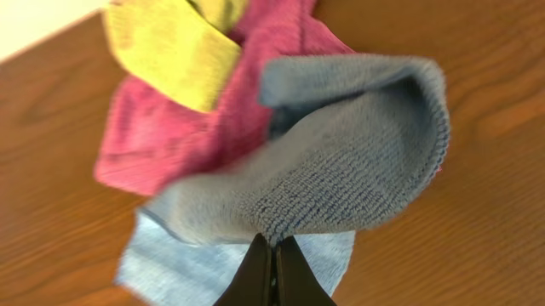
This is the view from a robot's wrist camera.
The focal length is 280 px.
Less than 10 cm between the lens and pixel x=272, y=248? Reply YES or NO.
YES
Which has the lower depth value, pixel x=235, y=290 or pixel x=359, y=275? Reply in plain English.
Measured from the camera, the closer of pixel x=235, y=290 and pixel x=359, y=275 is pixel x=235, y=290.
depth check: pixel x=463, y=30 beyond pixel x=453, y=198? Reply YES or NO.
YES
Looking at this photo, what's the depth of pixel x=536, y=157? Reply in plain English.
Along the camera's viewing axis, pixel x=536, y=157 is 21.8 cm out.
From the viewpoint of this shot, is pixel x=243, y=254 under 10 cm away? Reply YES or NO.
NO
